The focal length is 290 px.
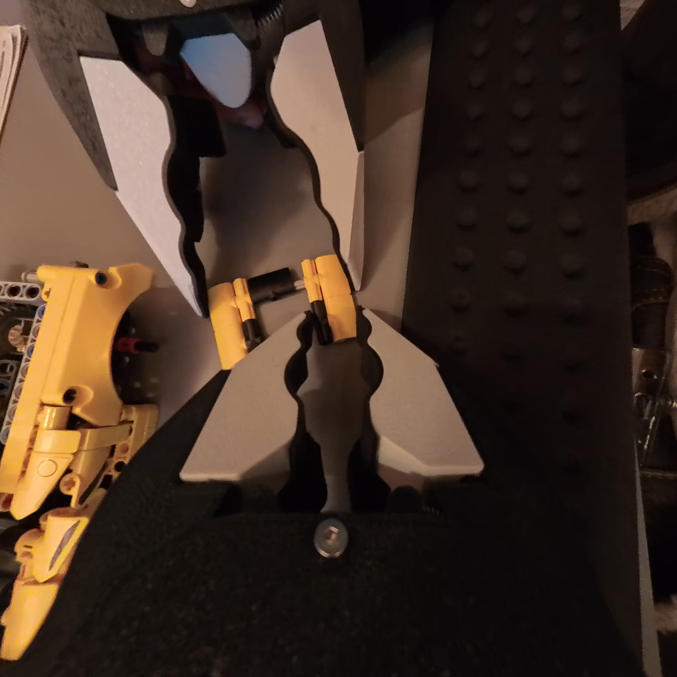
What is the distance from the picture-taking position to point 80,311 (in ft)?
0.37

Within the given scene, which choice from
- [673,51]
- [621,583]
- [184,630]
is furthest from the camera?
[673,51]

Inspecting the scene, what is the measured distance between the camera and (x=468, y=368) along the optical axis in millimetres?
131

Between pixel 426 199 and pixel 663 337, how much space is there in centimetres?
16.3

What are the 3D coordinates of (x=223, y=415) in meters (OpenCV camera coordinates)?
(-0.031, 0.021, 0.077)

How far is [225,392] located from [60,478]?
83mm

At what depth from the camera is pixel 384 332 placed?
0.11m

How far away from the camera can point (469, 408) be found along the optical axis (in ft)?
0.26

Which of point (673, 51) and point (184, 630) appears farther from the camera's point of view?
point (673, 51)

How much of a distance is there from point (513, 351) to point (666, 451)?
11.7cm

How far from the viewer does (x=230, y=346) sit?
0.15m

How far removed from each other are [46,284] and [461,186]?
7.72 inches

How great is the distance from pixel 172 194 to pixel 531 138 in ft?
0.58

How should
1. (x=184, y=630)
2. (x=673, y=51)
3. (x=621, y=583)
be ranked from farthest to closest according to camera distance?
(x=673, y=51) → (x=621, y=583) → (x=184, y=630)

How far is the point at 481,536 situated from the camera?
5.0 cm

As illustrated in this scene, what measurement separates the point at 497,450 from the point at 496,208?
125mm

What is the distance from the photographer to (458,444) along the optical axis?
0.230 feet

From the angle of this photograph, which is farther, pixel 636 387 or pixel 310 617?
pixel 636 387

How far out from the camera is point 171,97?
10.7cm

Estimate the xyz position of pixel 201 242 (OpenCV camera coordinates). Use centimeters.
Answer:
(-8.1, -5.7, 16.8)

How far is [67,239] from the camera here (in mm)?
170

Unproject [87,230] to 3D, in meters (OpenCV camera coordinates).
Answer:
(-0.150, -0.065, 0.171)
